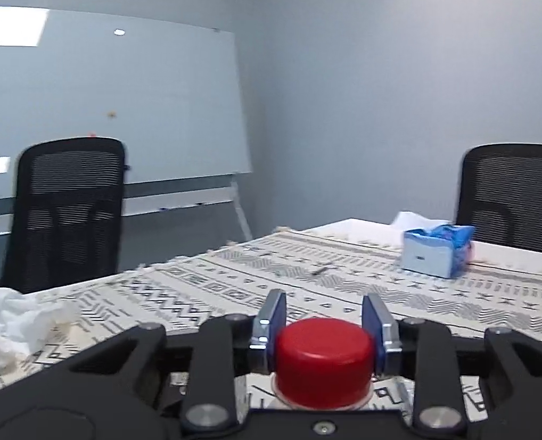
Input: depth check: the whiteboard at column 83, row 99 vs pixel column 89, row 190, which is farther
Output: the whiteboard at column 83, row 99
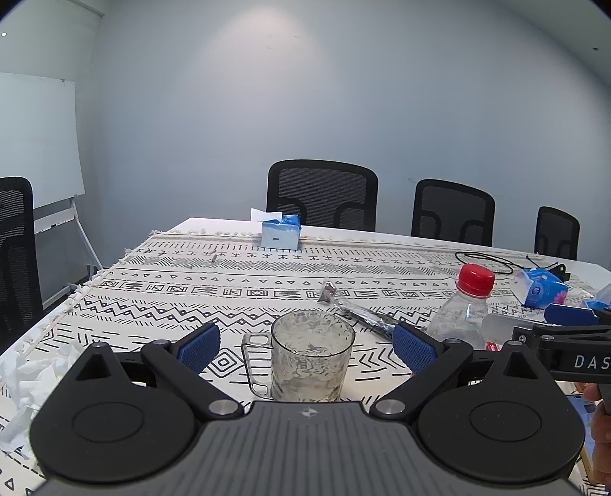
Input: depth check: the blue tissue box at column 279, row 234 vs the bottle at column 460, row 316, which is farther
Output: the blue tissue box
